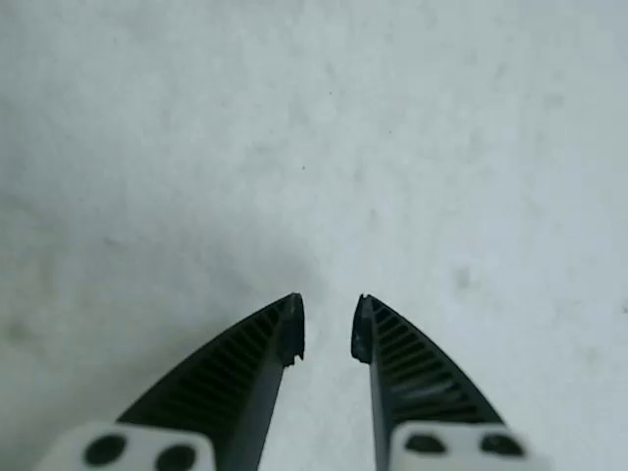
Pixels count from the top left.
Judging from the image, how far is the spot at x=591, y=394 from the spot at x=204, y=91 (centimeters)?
That's roughly 22.3 cm.
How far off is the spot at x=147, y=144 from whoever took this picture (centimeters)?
15.1 cm from the camera.
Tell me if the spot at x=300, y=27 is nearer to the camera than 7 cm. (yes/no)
No
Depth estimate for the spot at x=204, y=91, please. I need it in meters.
Close to 0.157 m.
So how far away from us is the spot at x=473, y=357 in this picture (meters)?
The depth is 0.194 m.
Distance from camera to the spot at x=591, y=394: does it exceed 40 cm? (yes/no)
No
